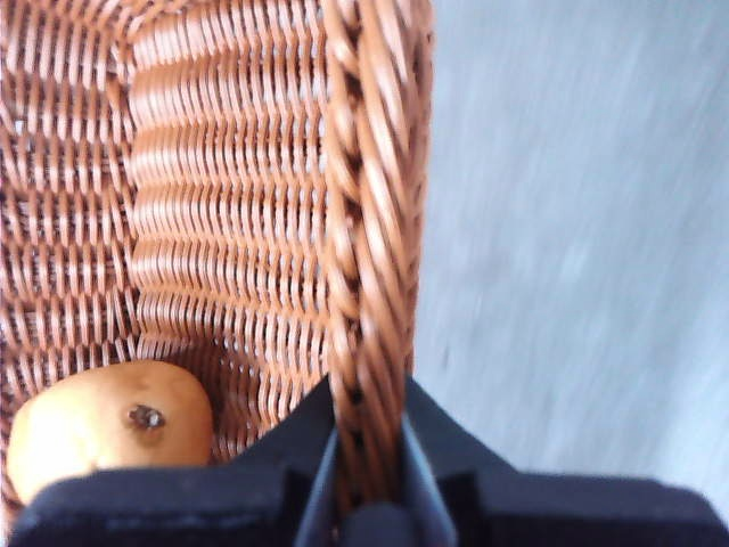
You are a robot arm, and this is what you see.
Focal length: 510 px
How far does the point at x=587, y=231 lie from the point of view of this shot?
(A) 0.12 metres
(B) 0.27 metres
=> B
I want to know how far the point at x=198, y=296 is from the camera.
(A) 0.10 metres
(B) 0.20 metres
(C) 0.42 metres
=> B
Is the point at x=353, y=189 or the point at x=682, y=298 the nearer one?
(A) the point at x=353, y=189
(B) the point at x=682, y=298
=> A
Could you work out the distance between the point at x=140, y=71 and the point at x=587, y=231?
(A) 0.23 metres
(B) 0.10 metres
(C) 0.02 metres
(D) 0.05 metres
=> A
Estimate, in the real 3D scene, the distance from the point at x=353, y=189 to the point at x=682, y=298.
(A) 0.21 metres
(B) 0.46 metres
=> A
